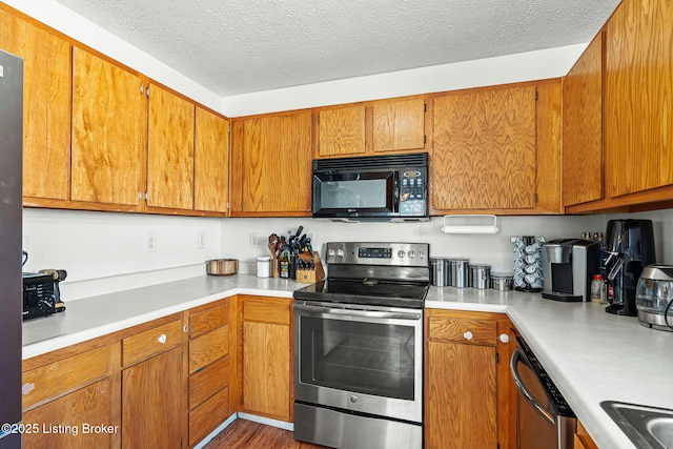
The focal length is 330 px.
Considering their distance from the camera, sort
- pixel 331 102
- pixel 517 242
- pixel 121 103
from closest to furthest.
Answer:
pixel 121 103 < pixel 517 242 < pixel 331 102

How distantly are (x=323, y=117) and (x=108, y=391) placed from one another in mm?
1926

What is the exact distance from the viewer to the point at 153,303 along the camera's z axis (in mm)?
1717

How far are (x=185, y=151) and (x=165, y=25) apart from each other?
2.32 feet

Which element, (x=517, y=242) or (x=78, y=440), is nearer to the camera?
(x=78, y=440)

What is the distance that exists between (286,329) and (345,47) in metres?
1.75

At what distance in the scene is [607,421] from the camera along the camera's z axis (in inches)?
27.2

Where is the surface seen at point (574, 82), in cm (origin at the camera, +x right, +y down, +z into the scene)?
(120, -72, 169)

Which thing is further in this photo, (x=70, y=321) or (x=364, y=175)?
(x=364, y=175)

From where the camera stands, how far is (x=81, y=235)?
183 cm

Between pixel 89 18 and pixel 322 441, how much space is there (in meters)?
2.63

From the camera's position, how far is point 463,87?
2.22m

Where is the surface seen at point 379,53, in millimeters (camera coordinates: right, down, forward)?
(266, -1071, 2092)

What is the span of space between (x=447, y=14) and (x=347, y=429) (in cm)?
229

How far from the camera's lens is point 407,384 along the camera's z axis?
1797 mm

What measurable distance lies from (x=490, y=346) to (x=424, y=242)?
0.85 metres

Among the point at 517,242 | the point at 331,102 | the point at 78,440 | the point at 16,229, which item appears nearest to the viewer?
the point at 16,229

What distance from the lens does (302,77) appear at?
7.99ft

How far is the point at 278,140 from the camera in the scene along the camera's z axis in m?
2.46

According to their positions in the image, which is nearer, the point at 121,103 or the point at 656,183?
the point at 656,183

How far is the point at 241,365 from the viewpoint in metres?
2.17

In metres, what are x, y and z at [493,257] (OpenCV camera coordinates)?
(1.05, 0.22, 2.24)

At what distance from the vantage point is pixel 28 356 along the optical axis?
1093 millimetres
